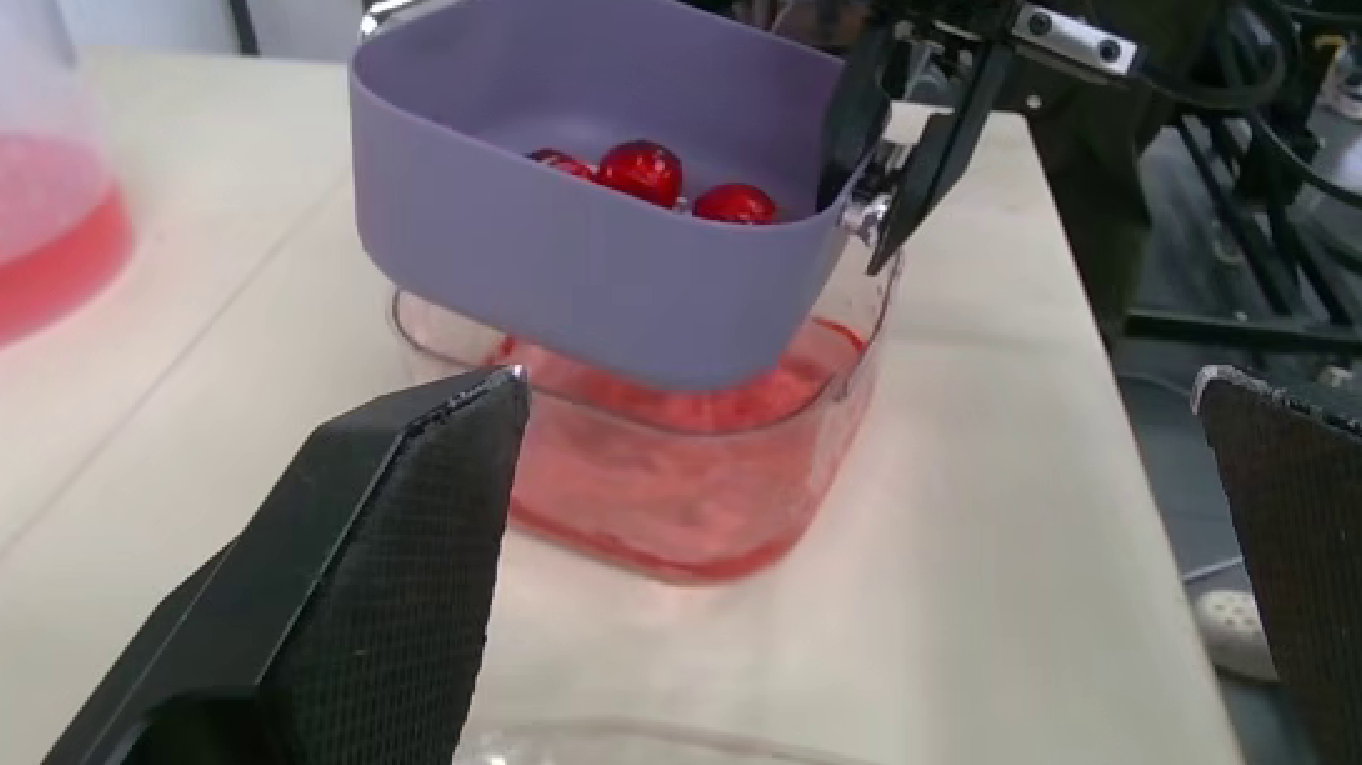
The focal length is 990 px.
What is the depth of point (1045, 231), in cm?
52.8
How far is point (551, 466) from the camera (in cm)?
30.6
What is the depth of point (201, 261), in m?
0.458
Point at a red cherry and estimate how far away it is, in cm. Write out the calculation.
Position in the image: (636, 168)
Edges: (606, 155), (681, 183)
Size in pixels = sqrt((681 - 606)^2 + (183 - 155)^2) = 80 px
Physical size: about 2.8 cm
Depth = focal length * physical size / size in pixels = 990 * 2.8 / 80 = 34.6 cm
